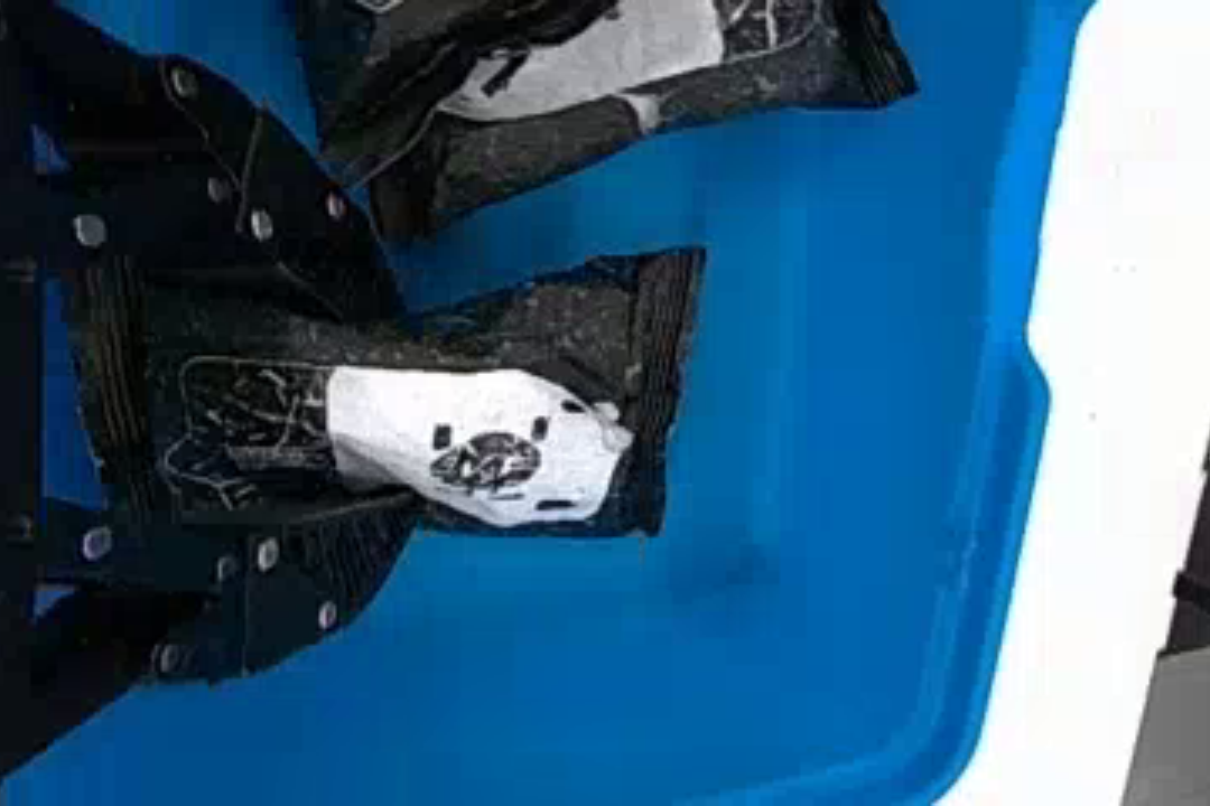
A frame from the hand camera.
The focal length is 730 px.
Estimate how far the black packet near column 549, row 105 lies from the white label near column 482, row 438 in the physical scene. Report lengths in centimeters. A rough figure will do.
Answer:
Around 7 centimetres
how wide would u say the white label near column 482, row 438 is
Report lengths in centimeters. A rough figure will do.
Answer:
Around 3 centimetres
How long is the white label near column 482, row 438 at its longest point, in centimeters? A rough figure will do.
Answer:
Around 6 centimetres
